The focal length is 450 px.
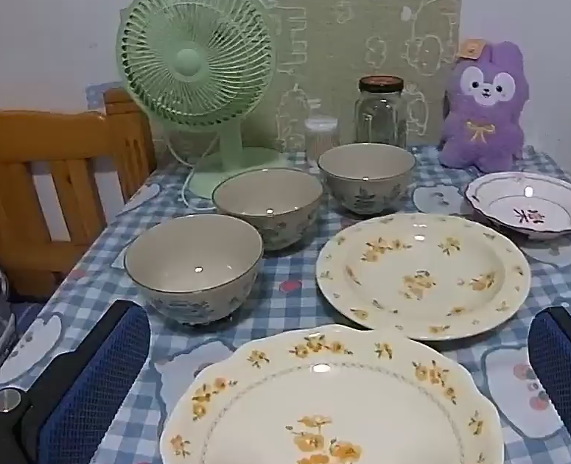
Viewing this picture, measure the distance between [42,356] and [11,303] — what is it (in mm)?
683

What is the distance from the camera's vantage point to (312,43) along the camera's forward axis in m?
0.704

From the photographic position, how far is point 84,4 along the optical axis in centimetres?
69.0

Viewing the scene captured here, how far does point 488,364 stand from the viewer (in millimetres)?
336

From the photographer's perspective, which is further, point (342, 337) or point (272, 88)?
point (272, 88)

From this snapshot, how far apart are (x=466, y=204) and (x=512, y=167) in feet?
0.559

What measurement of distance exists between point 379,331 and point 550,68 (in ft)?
2.099

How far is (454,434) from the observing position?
0.267 metres

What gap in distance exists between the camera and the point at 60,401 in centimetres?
7.6

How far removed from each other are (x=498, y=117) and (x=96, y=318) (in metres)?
0.615

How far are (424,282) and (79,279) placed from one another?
382mm

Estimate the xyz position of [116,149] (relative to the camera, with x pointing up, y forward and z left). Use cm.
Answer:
(14.4, 78.3, 31.3)

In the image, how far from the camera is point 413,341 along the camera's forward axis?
1.068 feet

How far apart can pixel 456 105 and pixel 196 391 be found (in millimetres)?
582

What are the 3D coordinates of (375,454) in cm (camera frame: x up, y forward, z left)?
(-15.1, 27.4, -5.5)

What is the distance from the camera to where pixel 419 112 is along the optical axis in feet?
2.451

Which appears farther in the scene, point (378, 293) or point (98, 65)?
point (98, 65)

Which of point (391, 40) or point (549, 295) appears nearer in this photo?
point (549, 295)

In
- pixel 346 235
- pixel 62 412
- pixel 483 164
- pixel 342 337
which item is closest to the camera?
pixel 62 412

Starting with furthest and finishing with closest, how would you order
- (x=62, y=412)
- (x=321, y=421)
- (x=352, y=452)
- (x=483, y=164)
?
(x=483, y=164)
(x=321, y=421)
(x=352, y=452)
(x=62, y=412)

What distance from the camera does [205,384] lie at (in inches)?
12.27

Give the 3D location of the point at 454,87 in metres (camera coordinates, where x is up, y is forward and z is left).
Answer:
(0.231, 0.667, -0.272)

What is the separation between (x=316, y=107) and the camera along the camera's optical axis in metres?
0.759
